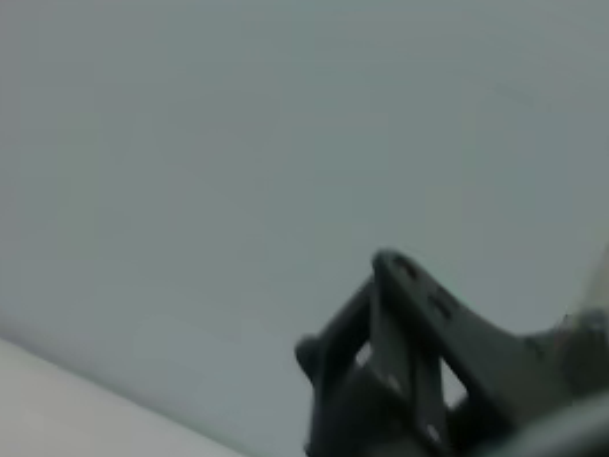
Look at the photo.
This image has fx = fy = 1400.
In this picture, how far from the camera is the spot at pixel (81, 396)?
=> around 80.8cm
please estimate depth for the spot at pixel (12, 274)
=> around 85.3cm
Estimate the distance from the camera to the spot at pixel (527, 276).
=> around 79.6cm
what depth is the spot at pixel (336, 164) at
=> around 81.1cm
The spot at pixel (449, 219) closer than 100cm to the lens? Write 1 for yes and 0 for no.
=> 1
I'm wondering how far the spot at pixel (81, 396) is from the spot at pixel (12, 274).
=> around 9.6cm
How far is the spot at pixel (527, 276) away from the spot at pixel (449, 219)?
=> around 5.5cm
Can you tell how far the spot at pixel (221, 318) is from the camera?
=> around 83.0cm
